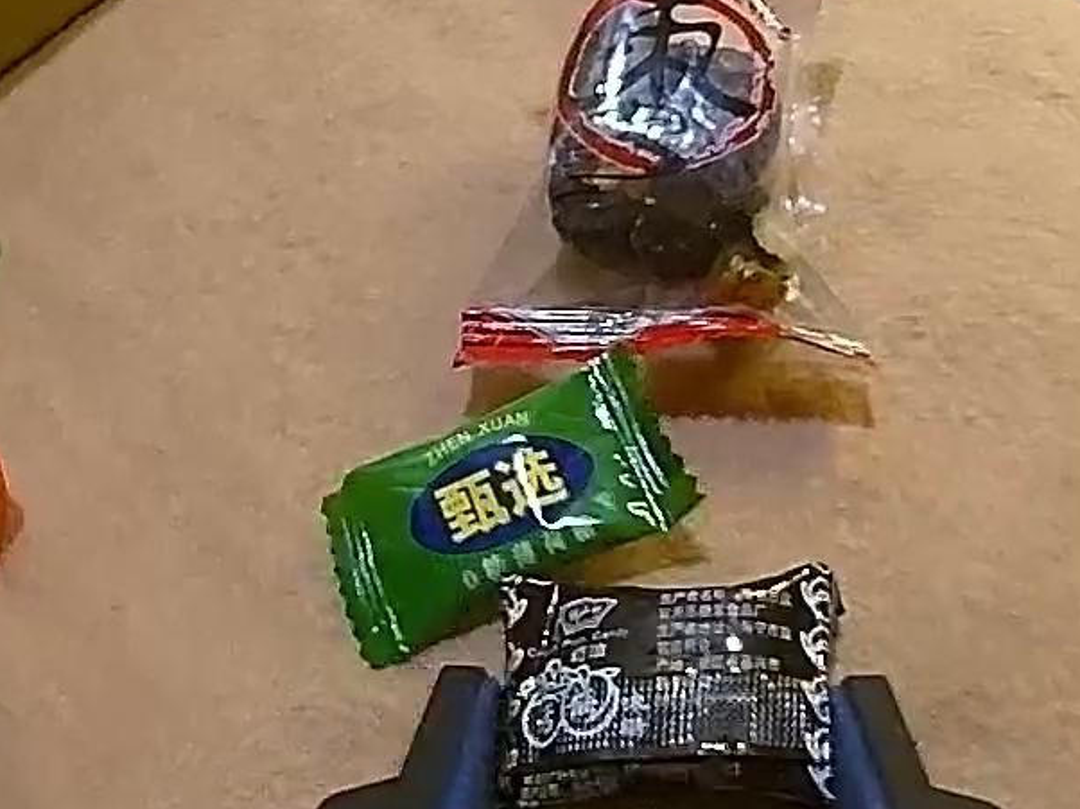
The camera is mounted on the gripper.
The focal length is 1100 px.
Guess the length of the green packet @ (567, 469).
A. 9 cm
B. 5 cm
B
